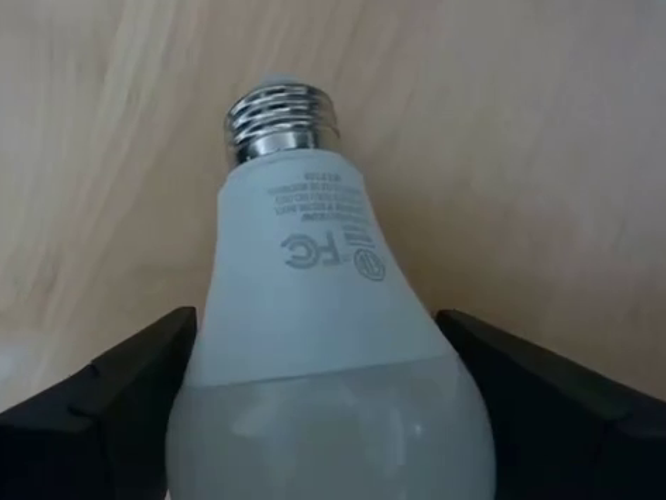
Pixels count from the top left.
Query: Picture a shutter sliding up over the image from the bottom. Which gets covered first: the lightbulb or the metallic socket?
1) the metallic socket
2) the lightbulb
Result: 2
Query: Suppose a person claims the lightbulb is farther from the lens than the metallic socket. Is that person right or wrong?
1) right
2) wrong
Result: 2
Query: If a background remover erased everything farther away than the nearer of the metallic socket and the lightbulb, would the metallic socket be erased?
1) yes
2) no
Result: 1
